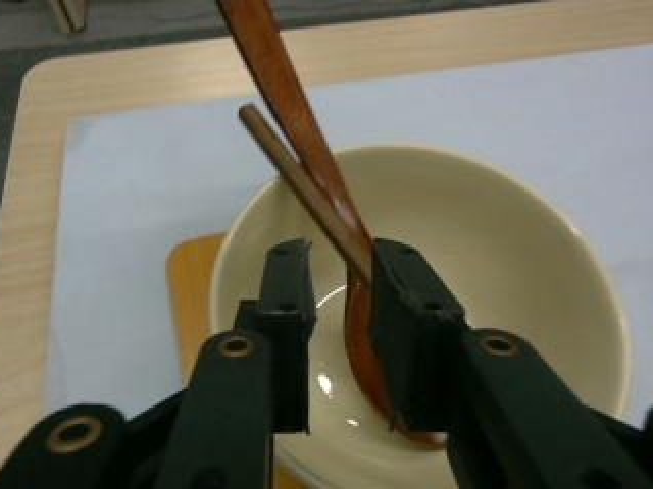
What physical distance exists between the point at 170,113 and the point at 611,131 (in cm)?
27.0

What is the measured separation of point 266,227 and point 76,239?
0.12 m

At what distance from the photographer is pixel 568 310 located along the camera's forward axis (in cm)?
14.8

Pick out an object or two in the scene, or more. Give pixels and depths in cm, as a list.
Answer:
- spoon [280,82]: 15.0 cm
- chopstick [300,188]: 14.2 cm
- bowl [505,245]: 16.8 cm

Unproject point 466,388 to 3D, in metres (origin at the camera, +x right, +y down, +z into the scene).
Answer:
(0.021, 0.022, 0.069)

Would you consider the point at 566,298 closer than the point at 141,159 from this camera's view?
Yes

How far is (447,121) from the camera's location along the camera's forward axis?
0.28 m

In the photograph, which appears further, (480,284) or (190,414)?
(480,284)

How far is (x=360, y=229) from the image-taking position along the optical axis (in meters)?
0.15

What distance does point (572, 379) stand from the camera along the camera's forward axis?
0.450ft

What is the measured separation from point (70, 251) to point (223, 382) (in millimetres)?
187

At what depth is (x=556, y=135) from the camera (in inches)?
10.81

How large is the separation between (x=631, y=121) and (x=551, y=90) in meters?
0.05

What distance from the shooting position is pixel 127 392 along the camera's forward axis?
0.18 m

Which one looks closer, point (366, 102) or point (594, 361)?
point (594, 361)

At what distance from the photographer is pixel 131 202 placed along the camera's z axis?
0.23 metres

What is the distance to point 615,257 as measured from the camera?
0.23 meters

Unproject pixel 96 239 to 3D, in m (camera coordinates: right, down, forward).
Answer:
(-0.115, -0.003, 0.214)
